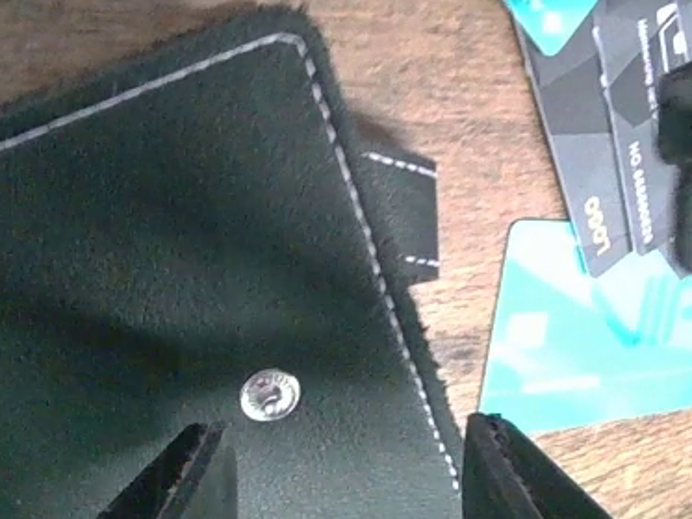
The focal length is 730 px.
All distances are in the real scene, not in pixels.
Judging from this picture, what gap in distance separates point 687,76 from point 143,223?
7.8cm

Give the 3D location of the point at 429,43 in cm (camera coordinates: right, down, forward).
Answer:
(1.7, -4.3, 14.1)

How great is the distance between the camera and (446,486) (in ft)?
0.40

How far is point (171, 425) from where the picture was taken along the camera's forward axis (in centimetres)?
10.6

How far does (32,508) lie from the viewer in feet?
0.35

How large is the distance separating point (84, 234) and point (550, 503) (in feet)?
0.20

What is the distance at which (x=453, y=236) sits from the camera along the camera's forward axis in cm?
15.7

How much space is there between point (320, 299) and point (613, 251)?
0.342 ft

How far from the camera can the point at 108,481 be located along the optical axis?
0.351 feet

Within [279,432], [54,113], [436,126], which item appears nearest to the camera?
[54,113]

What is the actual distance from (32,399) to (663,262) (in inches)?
6.17

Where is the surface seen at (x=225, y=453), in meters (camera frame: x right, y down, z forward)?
(-0.015, 0.025, 0.096)

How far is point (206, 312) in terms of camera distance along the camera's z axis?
0.10m

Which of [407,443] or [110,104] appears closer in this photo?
[110,104]

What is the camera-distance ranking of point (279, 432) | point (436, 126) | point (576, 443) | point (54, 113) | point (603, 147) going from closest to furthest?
point (54, 113)
point (279, 432)
point (436, 126)
point (603, 147)
point (576, 443)

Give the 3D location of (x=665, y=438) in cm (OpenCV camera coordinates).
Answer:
(9.3, 5.2, 21.5)

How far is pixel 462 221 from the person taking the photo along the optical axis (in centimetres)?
15.7

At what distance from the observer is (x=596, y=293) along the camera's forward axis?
183mm

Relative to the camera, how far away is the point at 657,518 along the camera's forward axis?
0.22 meters

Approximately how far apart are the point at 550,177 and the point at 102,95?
0.364ft

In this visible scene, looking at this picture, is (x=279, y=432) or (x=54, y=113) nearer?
(x=54, y=113)

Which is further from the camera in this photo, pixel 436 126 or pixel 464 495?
pixel 436 126
